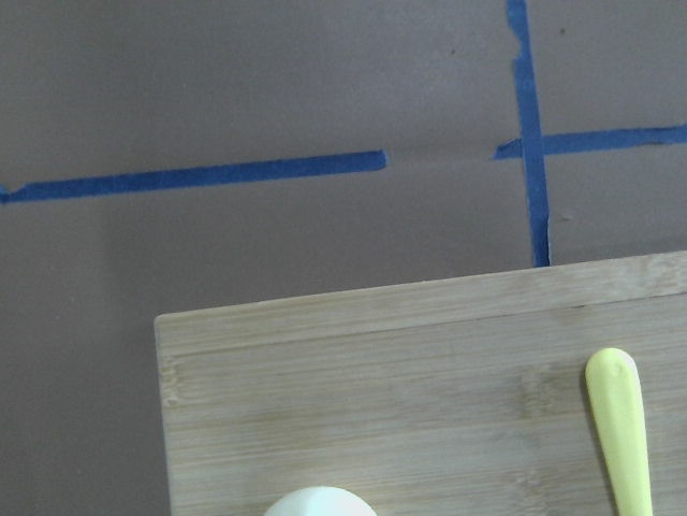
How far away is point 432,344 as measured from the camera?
0.739 ft

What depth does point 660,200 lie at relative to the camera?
24.2 cm

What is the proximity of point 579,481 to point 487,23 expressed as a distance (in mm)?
222

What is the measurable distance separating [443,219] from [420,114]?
0.055 metres

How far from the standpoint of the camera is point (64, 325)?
25.1 centimetres

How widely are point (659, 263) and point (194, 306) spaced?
0.220 m

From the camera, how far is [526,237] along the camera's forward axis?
24.3cm

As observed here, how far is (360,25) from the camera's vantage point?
0.835 feet

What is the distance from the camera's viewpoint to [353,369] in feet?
0.741

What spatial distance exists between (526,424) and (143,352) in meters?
0.185

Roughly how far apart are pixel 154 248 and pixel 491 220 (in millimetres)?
169

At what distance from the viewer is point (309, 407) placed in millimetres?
226

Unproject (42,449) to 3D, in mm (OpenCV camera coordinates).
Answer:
(-151, 97, 247)

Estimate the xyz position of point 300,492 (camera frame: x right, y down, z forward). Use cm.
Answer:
(-1.9, 10.3, 21.6)

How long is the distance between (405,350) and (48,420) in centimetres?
18.1

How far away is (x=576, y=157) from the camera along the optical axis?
0.245m

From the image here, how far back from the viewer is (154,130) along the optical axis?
0.255m

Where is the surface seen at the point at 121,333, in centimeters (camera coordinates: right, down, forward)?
(-11.2, 3.9, 24.9)

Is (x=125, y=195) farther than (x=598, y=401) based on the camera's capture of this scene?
Yes

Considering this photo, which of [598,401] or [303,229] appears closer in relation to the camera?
[598,401]

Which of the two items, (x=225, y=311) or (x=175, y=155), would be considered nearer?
(x=225, y=311)
